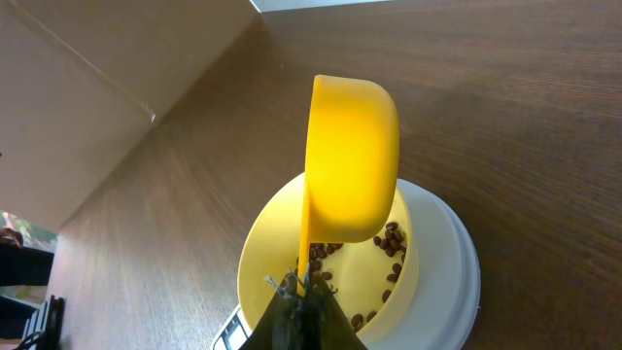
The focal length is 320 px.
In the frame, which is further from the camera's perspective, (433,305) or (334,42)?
(334,42)

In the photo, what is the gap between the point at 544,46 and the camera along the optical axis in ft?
0.915

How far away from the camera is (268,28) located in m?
0.773

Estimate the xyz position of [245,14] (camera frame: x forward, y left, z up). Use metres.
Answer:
(0.875, 0.175, 0.447)

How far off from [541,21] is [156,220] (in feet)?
1.870

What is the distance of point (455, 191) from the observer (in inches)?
9.81

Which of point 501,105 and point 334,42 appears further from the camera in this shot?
point 334,42

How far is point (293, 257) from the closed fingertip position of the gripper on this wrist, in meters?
0.144

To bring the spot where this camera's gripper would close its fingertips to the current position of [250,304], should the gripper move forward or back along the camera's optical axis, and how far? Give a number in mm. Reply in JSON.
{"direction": "forward", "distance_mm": 102}

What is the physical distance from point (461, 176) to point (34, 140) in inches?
35.92

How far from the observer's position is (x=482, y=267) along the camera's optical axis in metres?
0.207

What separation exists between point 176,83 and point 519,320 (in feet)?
2.878

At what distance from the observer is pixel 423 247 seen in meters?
0.195

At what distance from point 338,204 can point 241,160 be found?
0.383 metres

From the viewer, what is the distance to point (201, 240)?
413 mm

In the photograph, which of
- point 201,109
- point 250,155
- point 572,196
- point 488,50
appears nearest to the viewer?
point 572,196

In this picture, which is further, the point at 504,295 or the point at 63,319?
the point at 63,319

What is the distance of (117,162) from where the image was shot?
83.7 centimetres

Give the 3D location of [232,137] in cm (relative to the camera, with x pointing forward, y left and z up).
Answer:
(53.4, 12.8, 6.2)

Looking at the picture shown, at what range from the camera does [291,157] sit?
1.325 feet

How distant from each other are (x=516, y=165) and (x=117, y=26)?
0.863m

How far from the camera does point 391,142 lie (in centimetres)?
11.2

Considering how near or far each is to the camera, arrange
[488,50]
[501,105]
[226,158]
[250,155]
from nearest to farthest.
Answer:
[501,105], [488,50], [250,155], [226,158]

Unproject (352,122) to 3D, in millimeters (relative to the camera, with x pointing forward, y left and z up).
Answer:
(112, -16, 19)

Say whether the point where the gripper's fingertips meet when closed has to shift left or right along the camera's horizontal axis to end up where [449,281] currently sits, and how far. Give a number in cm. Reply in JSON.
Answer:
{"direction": "right", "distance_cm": 8.1}

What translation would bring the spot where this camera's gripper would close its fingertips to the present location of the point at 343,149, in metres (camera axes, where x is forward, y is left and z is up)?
(0.014, -0.012, 0.044)

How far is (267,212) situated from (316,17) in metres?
0.534
